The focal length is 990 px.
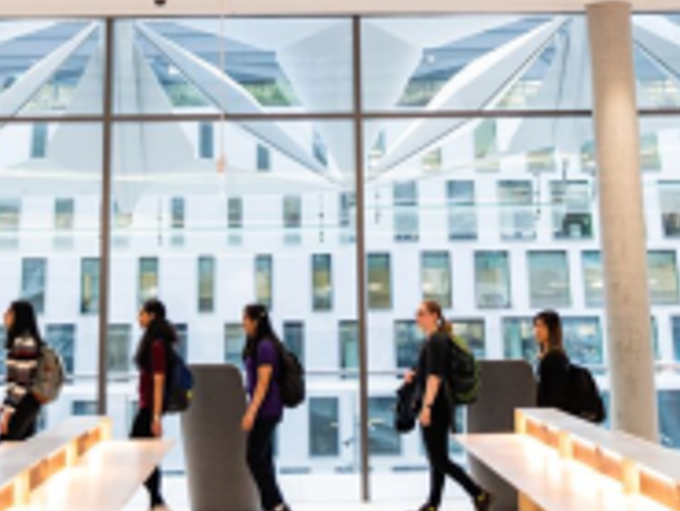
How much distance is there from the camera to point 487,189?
729 cm

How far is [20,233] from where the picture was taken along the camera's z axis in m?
7.03

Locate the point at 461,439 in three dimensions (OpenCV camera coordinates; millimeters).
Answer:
(595, 911, 4933)

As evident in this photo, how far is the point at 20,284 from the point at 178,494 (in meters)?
1.89

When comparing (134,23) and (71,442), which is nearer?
(71,442)

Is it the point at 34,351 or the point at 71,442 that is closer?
the point at 71,442

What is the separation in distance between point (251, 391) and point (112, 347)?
1.91m

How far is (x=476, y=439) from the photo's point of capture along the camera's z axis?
4900mm

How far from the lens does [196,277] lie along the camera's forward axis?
7.08m

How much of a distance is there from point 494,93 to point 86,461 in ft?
14.6

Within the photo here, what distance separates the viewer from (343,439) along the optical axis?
6.86m

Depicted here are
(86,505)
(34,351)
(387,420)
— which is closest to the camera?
(86,505)

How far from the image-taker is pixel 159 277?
703cm

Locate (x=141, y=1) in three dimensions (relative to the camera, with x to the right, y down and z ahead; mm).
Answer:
(-1386, -1760, 6872)

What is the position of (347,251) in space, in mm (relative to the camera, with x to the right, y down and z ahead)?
(44, -25, 7087)

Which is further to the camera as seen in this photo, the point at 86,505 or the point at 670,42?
the point at 670,42

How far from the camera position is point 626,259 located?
22.5 feet

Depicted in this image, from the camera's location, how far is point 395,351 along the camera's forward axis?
6.96 metres

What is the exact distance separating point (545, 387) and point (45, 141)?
12.9 feet

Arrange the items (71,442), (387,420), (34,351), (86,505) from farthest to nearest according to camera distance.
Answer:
(387,420) > (34,351) > (71,442) > (86,505)

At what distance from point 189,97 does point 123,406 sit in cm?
228

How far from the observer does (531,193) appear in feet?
24.0

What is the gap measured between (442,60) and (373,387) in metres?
2.50
